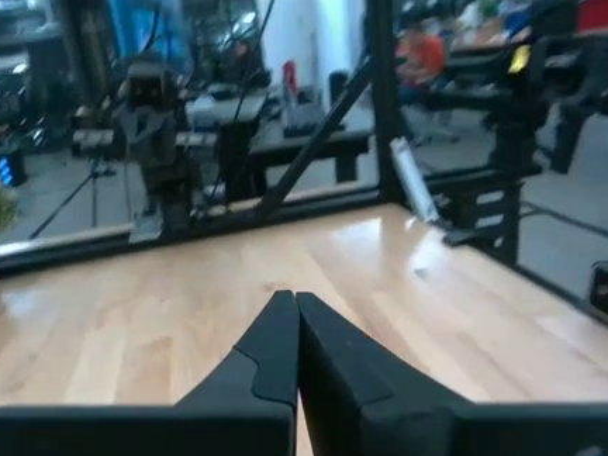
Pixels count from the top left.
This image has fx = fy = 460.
Comparing the spot at 369,369 with the spot at 562,265, the object at greater depth is the spot at 562,265.
The spot at 470,218 lies at roughly 83.3 centimeters from the camera.
From the viewpoint of this photo, the spot at 76,17 is 105.8 centimeters away.
